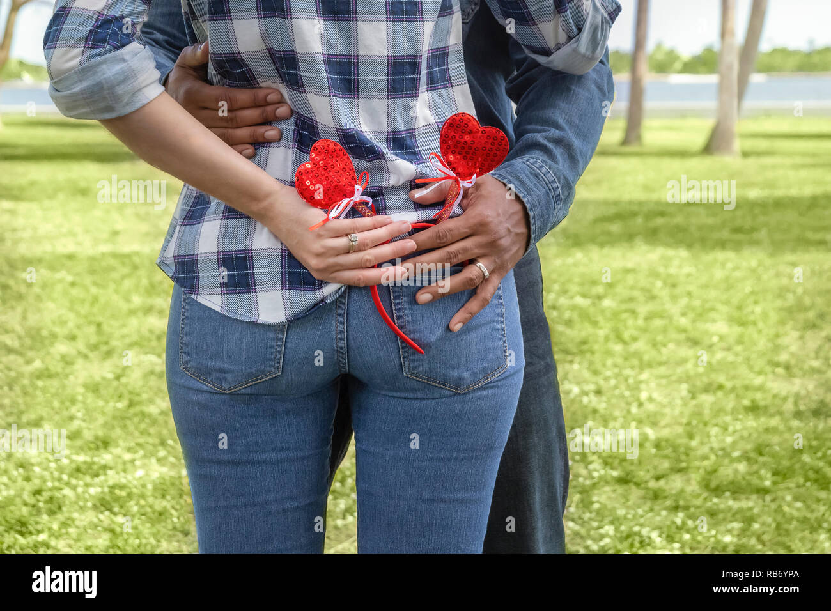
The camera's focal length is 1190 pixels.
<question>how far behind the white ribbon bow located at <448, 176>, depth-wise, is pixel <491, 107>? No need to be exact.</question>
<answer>Pixel <491, 107> is 20 centimeters farther back.</answer>
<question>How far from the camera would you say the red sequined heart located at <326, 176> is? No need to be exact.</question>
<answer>Roughly 123 centimeters.</answer>
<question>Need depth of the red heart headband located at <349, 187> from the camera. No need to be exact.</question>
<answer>124 centimeters, roughly.</answer>
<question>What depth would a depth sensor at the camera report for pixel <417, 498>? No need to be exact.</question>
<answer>130 centimeters from the camera.</answer>
